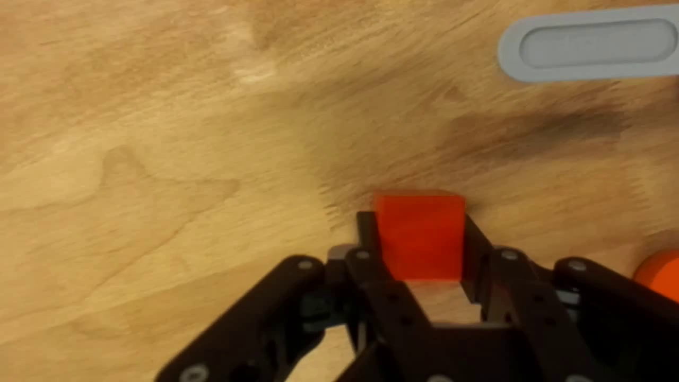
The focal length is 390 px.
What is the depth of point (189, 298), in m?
0.187
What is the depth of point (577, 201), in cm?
17.0
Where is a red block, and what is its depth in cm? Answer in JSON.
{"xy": [420, 219], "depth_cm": 14.7}
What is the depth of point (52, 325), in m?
0.193
